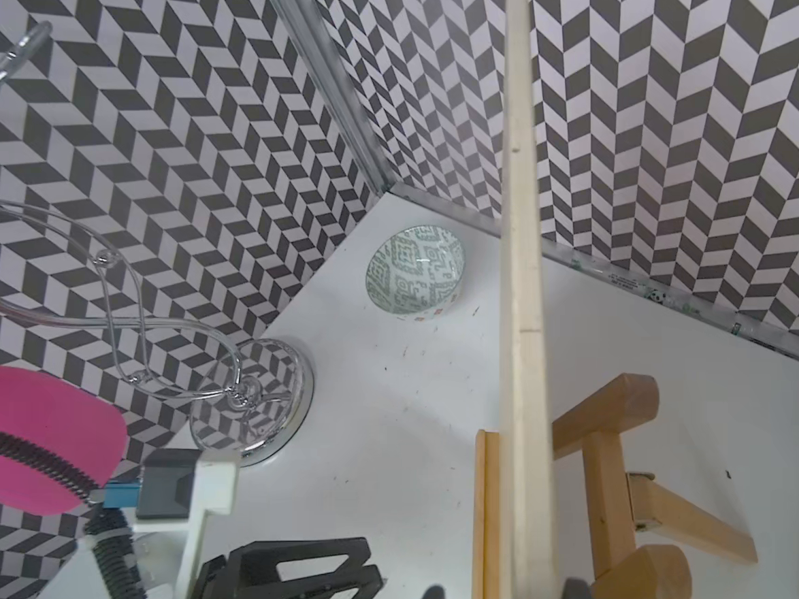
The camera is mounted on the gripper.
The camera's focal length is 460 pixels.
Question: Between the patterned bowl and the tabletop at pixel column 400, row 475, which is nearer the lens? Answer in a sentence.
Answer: The tabletop is nearer.

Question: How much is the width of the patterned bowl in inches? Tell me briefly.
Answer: Just about 4.9 in.

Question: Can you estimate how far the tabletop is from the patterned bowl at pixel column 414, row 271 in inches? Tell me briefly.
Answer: Close to 9.6 in.

